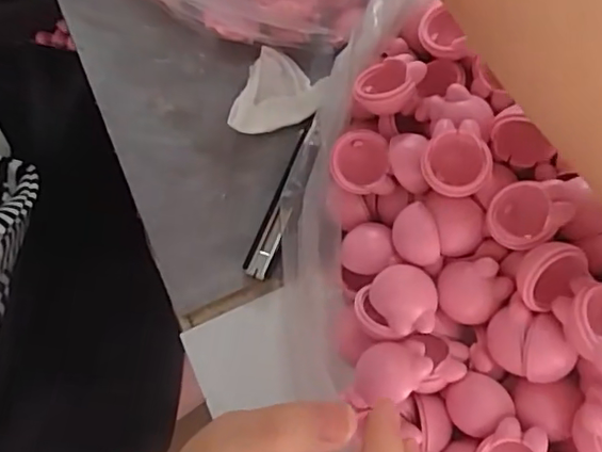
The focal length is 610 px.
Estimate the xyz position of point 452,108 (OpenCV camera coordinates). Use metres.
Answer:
(0.068, -0.053, 0.275)

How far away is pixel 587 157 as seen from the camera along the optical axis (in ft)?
0.665

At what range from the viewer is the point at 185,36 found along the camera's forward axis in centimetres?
35.8

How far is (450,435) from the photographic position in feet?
0.880

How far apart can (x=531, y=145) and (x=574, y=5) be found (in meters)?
0.094

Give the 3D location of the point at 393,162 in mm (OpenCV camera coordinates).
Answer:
(42, -29, 279)

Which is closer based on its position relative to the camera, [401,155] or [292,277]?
[401,155]

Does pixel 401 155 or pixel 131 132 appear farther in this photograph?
pixel 131 132

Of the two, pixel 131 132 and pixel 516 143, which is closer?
pixel 516 143

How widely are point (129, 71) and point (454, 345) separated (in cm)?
23.1

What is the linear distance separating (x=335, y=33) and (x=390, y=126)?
72 millimetres

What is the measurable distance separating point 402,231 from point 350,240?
29 millimetres

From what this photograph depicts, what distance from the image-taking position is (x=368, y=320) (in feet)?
0.875

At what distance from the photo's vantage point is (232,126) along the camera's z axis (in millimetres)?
326

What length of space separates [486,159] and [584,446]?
0.119 m

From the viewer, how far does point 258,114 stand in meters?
0.334

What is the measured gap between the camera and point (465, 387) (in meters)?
0.261

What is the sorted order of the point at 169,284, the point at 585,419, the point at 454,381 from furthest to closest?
the point at 169,284, the point at 454,381, the point at 585,419

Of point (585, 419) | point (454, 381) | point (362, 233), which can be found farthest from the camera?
point (362, 233)

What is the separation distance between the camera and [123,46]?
355mm

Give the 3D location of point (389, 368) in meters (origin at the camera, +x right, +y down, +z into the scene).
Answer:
(0.038, 0.060, 0.260)

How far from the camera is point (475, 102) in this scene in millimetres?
274

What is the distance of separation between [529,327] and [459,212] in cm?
5.7
